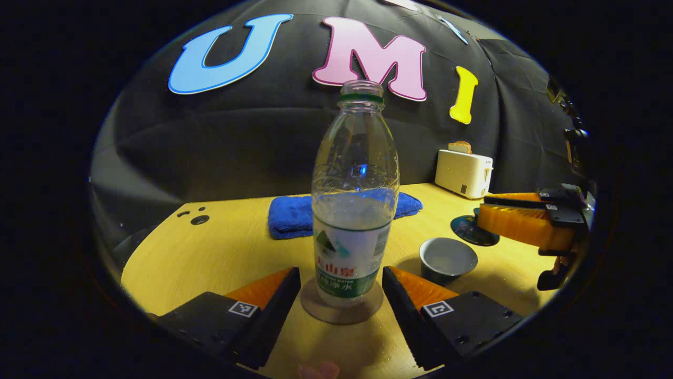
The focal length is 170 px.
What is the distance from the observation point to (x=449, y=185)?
492mm

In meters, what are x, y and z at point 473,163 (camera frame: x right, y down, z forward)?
(0.408, -0.090, 0.386)

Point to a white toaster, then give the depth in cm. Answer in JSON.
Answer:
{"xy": [464, 172], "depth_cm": 42.6}

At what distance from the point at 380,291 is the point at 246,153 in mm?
375

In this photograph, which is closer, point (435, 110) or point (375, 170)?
point (375, 170)

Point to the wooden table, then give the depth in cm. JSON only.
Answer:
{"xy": [220, 253], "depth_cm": 21.4}

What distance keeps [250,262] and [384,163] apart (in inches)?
9.12

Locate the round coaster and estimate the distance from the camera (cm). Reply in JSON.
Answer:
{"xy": [341, 311], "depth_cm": 12.6}

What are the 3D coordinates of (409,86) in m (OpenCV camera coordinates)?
(0.193, -0.317, 0.347)

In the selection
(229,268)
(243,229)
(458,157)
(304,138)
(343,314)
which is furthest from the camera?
(458,157)

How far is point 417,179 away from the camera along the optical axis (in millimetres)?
537

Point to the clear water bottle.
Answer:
(354, 210)

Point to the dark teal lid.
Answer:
[471, 232]

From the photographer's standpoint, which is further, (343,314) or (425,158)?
(425,158)

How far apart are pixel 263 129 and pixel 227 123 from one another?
84mm

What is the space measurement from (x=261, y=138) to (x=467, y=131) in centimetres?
73.6

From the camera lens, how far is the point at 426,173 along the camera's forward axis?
539mm

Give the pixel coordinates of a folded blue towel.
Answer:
(294, 217)

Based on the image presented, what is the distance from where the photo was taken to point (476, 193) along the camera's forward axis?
0.398 metres

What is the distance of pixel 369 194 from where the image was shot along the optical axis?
0.305 ft

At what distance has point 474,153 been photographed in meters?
0.587

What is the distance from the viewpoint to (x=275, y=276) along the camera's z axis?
0.112 meters

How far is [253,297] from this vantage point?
0.243 ft
